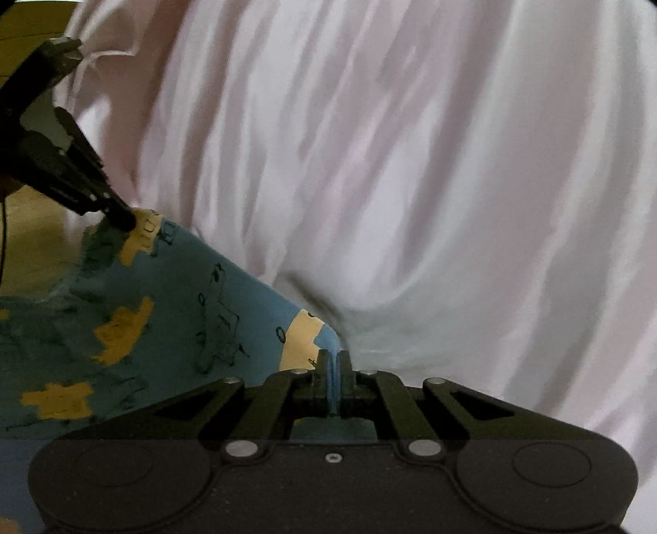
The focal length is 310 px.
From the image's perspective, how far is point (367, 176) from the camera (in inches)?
11.11

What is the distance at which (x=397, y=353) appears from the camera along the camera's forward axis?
0.313m

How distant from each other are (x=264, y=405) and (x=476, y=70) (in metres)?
0.269

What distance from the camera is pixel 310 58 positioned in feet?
1.082

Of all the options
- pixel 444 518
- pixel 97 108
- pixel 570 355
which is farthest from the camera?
pixel 97 108

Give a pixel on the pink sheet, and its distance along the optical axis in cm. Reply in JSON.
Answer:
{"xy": [434, 183], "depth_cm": 23.8}

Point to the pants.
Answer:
[183,312]

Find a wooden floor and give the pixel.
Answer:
(33, 234)

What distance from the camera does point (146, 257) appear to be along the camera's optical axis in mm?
278

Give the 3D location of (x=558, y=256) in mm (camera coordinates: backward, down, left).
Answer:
(-203, -11, -186)

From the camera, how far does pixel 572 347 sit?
0.208 meters

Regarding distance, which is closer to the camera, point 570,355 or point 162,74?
point 570,355

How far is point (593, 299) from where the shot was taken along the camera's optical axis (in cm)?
18.9

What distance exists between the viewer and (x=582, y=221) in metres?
0.184

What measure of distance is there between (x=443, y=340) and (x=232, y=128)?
368mm

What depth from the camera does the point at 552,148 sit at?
180mm

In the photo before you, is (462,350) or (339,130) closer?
(462,350)

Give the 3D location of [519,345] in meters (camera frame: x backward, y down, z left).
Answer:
(-0.246, 0.070, -0.177)

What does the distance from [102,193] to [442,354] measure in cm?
36.2

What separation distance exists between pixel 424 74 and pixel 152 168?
16.48 inches
